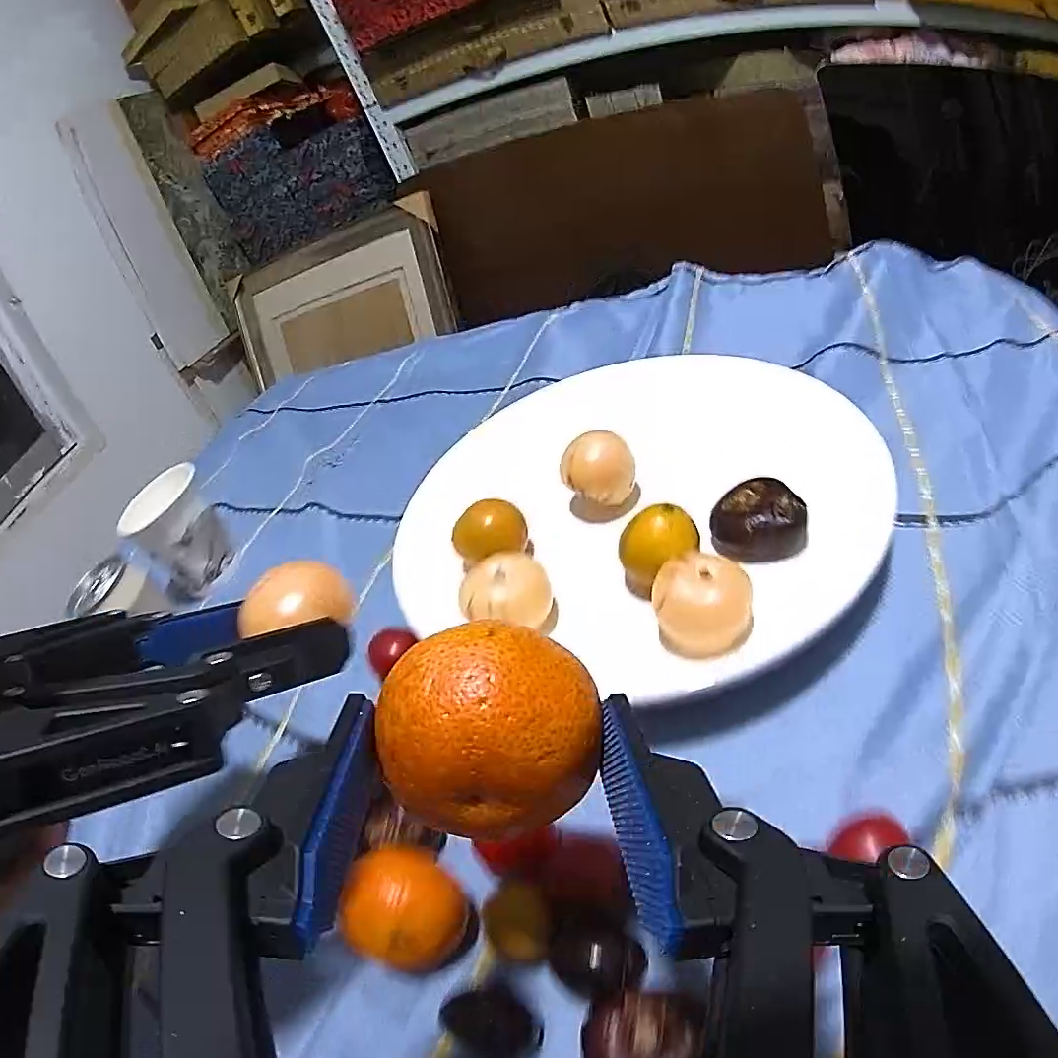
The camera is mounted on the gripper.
If the robot turned its wrist camera as little as possible so that the red tomato @ (860, 838) ended up dead centre, would it turn left or right?
Answer: right
If the red tomato @ (860, 838) were nudged slightly to the left in the image, would the gap between it and the orange @ (488, 713) in the photo shrink?
Answer: yes
Consider two claims. First: the red tomato @ (860, 838) is farther from the lens than the dark brown fruit @ (757, 522). Second: the dark brown fruit @ (757, 522) is farther from the lens than the red tomato @ (860, 838). Which one is wrong, the second claim or the first claim?
Answer: the first claim
Picture a shutter sliding down over the image from the top. Which gets covered first: the dark brown fruit @ (757, 522) or the orange @ (488, 713)?
Answer: the dark brown fruit
A person stands in front of the camera, facing it. Which of their hands, right or left, is farther from the dark brown fruit @ (757, 522)?
Answer: right
From the camera's view, is the claim 'the orange @ (488, 713) is not left of the dark brown fruit @ (757, 522)' mistaken?
Answer: yes
